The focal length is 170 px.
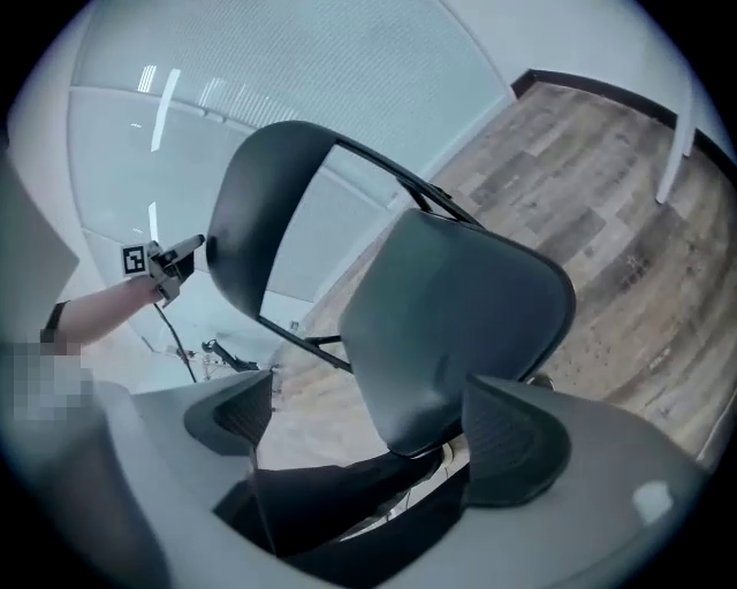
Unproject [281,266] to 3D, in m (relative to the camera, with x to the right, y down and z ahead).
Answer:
(-0.669, -0.198, 1.245)

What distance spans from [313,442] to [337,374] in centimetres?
72.5

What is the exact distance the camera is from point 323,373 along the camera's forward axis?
133.9 centimetres

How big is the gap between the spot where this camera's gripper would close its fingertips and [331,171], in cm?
100.2

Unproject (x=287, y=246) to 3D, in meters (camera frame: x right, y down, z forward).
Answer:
(-0.567, -0.316, 1.126)

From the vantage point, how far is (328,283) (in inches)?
59.30

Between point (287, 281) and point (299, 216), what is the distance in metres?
0.60

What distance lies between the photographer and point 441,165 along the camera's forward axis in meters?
0.86

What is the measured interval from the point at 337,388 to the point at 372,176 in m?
1.39

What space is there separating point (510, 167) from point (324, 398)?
186.9cm

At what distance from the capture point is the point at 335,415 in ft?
3.59

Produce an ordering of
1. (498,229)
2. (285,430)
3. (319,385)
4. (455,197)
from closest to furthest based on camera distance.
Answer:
(498,229) → (455,197) → (319,385) → (285,430)

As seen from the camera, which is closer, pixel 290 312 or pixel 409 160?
pixel 409 160

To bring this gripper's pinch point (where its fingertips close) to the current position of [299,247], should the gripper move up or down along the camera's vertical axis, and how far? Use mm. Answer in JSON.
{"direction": "up", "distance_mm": 365}

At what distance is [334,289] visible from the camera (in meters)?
1.53

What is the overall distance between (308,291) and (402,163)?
124.1cm

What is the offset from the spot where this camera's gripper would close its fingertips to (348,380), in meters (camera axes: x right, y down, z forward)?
(-0.131, 0.541, 0.988)

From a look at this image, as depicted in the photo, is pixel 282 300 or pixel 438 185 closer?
pixel 438 185

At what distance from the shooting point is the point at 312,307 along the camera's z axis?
1.70 meters

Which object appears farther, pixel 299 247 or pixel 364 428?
pixel 299 247

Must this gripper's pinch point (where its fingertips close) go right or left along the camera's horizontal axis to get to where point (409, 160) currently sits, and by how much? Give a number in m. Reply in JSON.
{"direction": "right", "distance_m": 0.232}

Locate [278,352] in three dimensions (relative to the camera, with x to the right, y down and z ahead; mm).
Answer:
(-1333, 889, 2315)

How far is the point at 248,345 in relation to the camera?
211.5 cm

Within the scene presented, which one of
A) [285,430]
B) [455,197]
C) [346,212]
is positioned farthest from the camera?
[285,430]

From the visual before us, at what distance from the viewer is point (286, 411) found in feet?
5.48

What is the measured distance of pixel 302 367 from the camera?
1635 millimetres

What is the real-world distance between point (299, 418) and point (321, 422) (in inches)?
16.75
